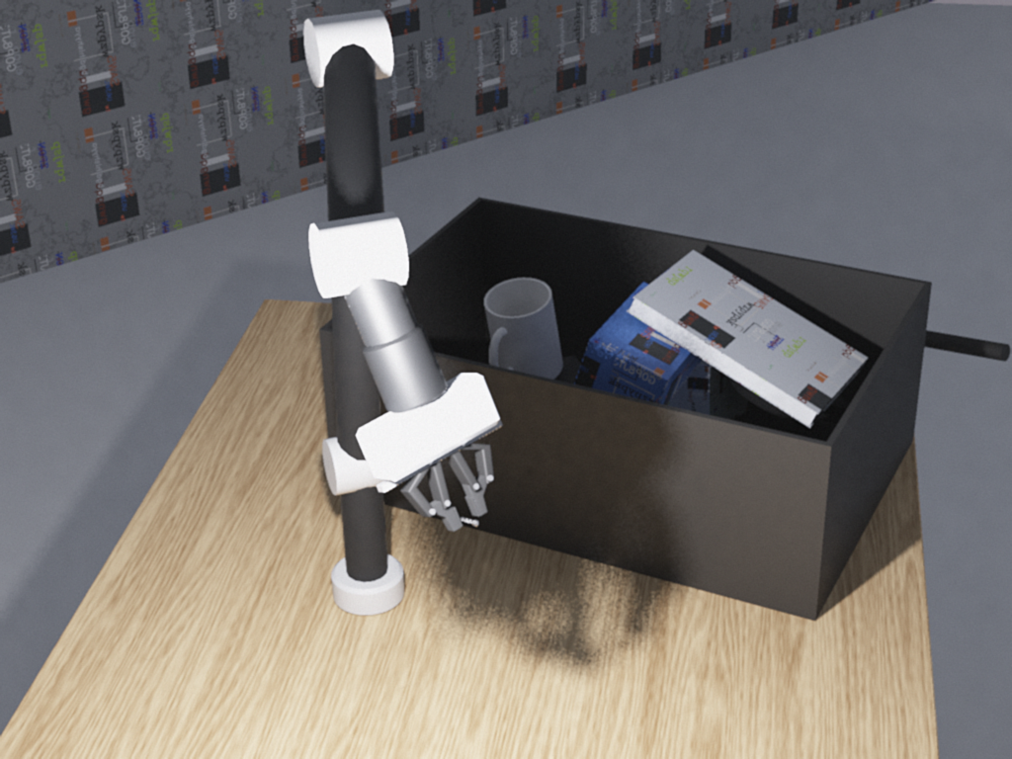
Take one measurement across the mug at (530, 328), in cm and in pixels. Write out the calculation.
Actual size: about 8.3 cm
Endpoints: (490, 332), (556, 326)
Apparent size = sqrt((556 - 490)^2 + (332 - 326)^2) = 66 px
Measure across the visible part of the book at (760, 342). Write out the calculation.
Actual size: about 24.7 cm
Endpoints: (657, 277), (839, 393)
Apparent size = sqrt((839 - 657)^2 + (393 - 277)^2) = 216 px
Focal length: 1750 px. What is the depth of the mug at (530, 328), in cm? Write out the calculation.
Depth = focal length * actual size / apparent size = 1750 * 8.3 / 66 = 220.1 cm
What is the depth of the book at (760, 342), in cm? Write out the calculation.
Depth = focal length * actual size / apparent size = 1750 * 24.7 / 216 = 200.1 cm
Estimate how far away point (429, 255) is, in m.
2.185
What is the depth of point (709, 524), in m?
1.867
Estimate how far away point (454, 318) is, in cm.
228.9
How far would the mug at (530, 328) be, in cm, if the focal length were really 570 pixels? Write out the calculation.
Depth = focal length * actual size / apparent size = 570 * 8.3 / 66 = 71.7 cm
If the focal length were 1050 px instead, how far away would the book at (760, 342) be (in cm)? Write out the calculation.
Depth = focal length * actual size / apparent size = 1050 * 24.7 / 216 = 120.1 cm
